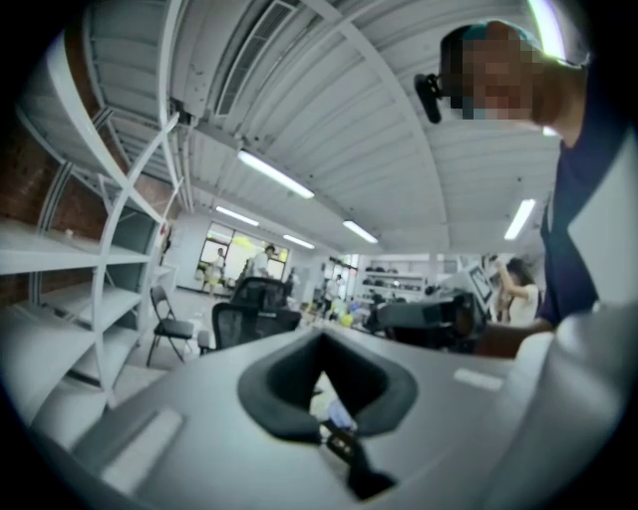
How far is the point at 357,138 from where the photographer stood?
1462 mm

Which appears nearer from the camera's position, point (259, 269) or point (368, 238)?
point (259, 269)

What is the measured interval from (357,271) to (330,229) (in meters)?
1.427

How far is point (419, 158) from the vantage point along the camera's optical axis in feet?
4.785

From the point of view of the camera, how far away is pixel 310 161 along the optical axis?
196.2 centimetres

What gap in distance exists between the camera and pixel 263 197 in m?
3.153

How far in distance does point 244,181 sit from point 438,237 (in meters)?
4.358

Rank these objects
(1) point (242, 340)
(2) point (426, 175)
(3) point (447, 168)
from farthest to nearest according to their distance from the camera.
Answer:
(2) point (426, 175)
(3) point (447, 168)
(1) point (242, 340)

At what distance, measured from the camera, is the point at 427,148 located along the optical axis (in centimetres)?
109.7

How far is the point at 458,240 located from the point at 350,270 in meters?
2.913

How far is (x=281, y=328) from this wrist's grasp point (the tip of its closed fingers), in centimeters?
81.6

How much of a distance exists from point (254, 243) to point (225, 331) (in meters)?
4.339

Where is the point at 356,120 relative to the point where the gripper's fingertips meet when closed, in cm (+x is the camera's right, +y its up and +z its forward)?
(37.6, 145.3, 111.7)

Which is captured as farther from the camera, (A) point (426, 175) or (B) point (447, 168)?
(A) point (426, 175)

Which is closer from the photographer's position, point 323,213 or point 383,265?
point 323,213

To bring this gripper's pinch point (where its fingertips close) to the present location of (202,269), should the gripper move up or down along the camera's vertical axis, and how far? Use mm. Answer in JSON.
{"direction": "down", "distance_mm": 419}

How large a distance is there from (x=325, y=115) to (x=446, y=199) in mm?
2120

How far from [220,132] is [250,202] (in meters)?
2.059

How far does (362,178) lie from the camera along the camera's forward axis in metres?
2.081

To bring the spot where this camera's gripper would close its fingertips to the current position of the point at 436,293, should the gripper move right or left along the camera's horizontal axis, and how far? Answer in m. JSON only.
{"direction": "right", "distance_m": 0.165}

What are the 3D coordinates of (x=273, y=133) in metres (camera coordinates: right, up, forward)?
(-0.577, 1.529, 1.558)

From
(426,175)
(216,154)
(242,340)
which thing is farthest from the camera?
(216,154)

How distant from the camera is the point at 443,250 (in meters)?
3.243

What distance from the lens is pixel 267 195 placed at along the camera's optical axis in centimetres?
304.7

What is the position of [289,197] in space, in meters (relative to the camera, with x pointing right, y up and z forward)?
(-0.613, 1.179, 2.964)

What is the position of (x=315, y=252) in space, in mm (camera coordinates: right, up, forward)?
(-117, 65, 4623)

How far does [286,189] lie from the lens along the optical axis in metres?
2.723
